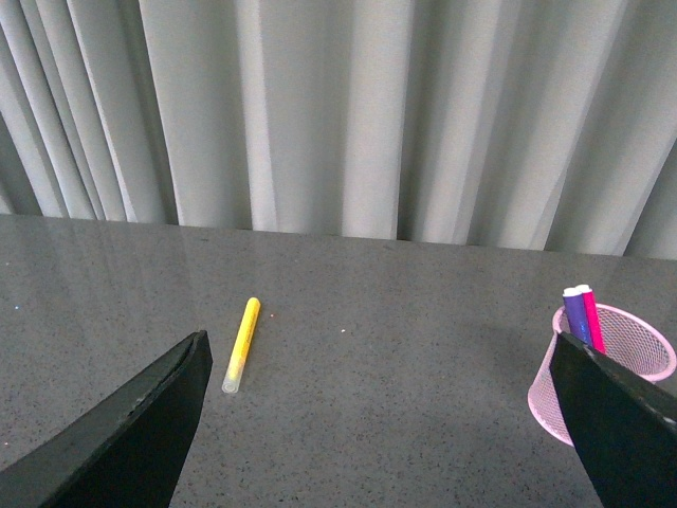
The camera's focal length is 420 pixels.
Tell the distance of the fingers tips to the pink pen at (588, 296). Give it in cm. About 30.0cm.
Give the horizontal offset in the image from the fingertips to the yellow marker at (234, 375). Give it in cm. About 11.0cm left, I think.
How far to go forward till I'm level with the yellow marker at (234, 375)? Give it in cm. It's 22.3cm.
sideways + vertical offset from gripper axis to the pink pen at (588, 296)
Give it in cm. Shift 19.1cm right and 12.2cm down.
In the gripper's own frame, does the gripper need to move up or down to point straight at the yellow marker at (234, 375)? Shift down.
